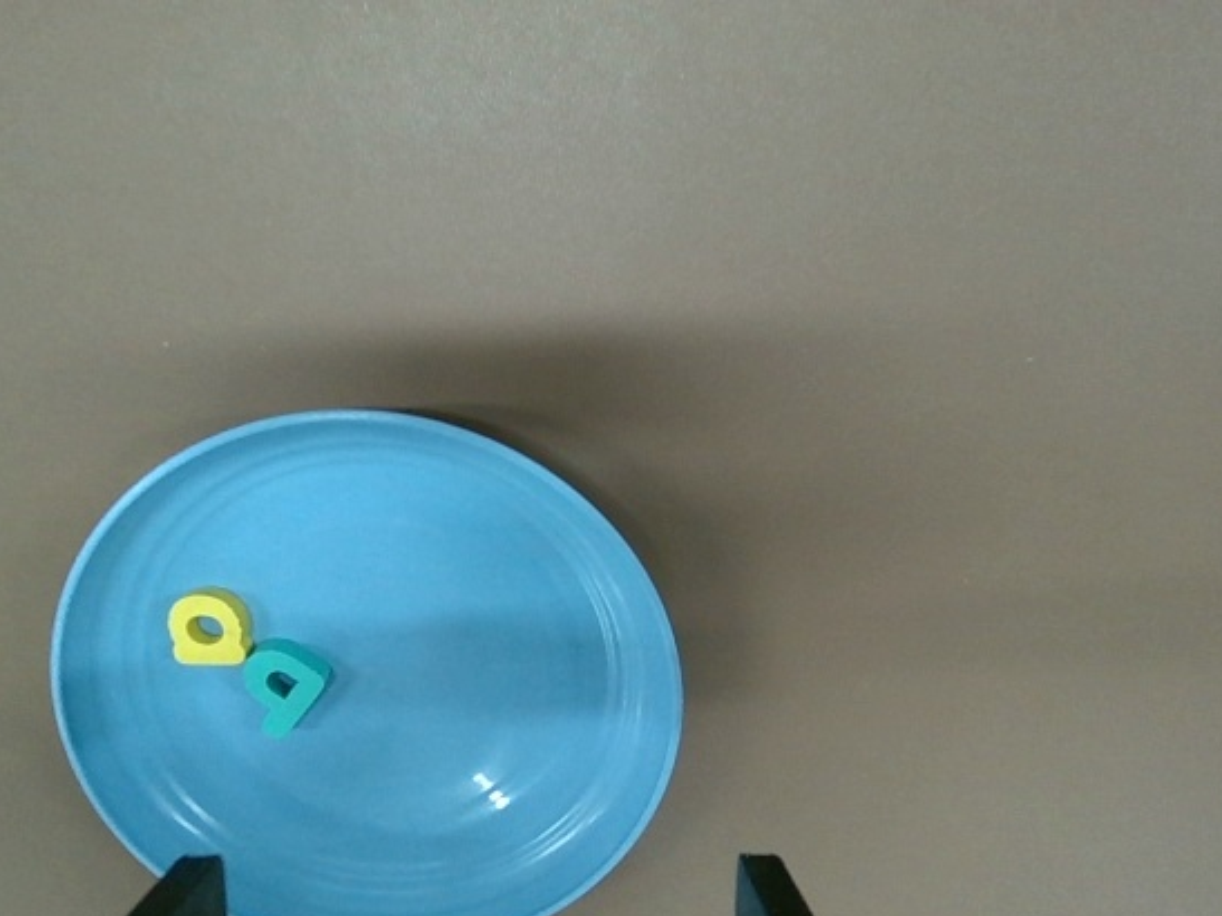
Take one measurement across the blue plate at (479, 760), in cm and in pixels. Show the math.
Actual span ≈ 19.4 cm
Edge pixels: (54, 683), (680, 683)
Span in the image = 680 − 54 = 626 px
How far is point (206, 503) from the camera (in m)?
0.26
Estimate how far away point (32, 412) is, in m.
0.26
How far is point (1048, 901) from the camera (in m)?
0.34
